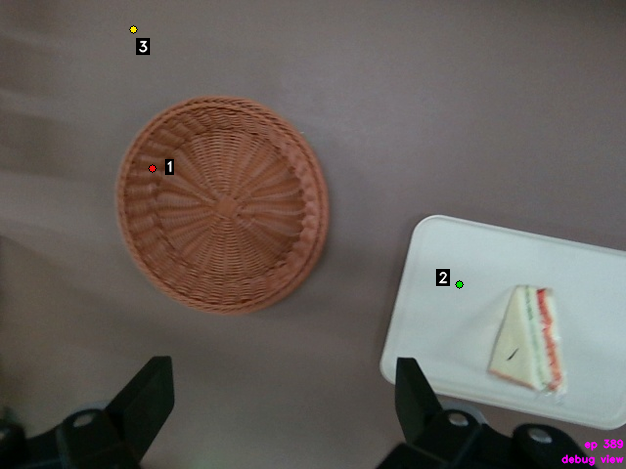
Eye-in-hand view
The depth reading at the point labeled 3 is 52.7 centimeters.
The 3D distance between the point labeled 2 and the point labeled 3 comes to 58.8 centimeters.
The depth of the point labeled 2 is 55.1 centimeters.
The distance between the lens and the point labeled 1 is 53.1 centimeters.
